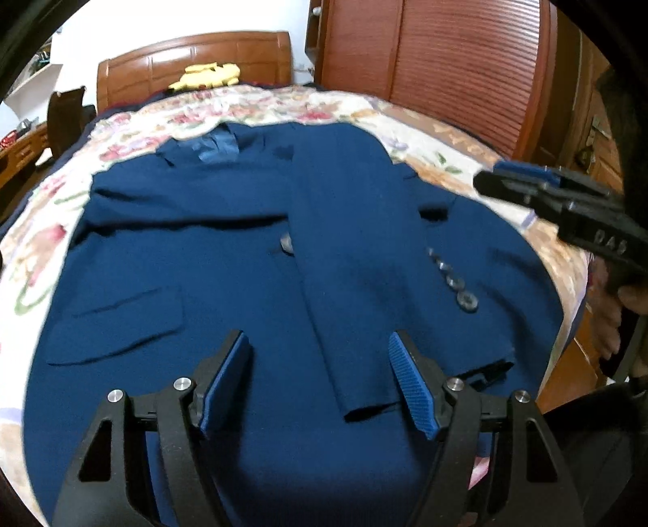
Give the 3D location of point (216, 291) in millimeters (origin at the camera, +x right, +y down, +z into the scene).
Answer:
(-69, 13, 159)

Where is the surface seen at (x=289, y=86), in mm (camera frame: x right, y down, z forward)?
(-191, -1234, 1320)

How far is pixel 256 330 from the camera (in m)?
0.137

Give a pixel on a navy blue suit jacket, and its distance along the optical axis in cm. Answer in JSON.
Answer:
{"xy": [226, 260], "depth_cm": 18.3}

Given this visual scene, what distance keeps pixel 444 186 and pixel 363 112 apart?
46.8cm

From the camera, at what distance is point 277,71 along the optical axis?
1.335 metres

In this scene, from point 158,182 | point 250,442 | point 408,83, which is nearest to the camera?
point 250,442

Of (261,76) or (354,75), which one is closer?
(354,75)

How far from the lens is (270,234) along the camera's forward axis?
21.0 cm

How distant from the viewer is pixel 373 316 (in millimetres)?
137

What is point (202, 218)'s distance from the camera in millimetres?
214

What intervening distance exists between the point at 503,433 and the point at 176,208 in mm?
284

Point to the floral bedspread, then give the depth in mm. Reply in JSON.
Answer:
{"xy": [133, 138], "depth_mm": 518}

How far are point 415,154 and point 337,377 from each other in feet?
1.581

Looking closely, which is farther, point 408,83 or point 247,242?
point 408,83

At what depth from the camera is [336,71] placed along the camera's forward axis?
3.662 ft

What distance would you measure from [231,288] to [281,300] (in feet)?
0.121

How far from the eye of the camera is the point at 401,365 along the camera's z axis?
0.097 meters

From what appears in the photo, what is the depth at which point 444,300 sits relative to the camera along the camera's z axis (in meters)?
0.150
